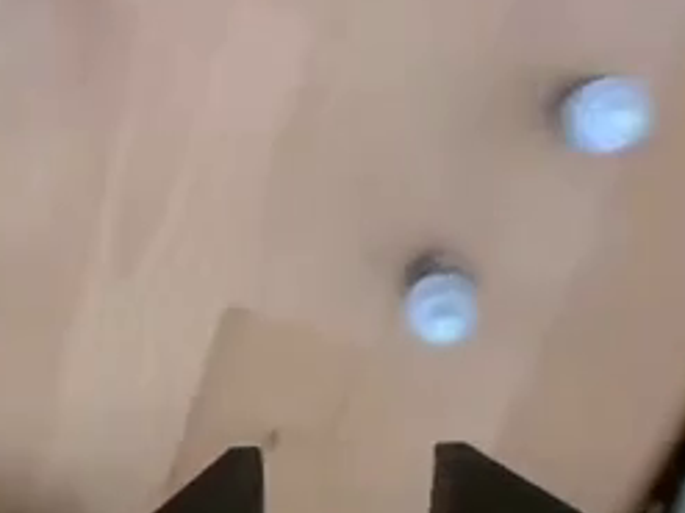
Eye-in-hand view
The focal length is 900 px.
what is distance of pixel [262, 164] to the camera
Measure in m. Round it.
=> 0.27
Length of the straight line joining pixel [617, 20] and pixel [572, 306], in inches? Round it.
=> 3
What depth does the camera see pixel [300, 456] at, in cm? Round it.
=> 28
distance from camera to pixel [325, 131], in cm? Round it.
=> 27
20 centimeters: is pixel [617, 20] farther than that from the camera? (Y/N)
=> Y
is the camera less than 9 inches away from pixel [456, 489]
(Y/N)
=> Y
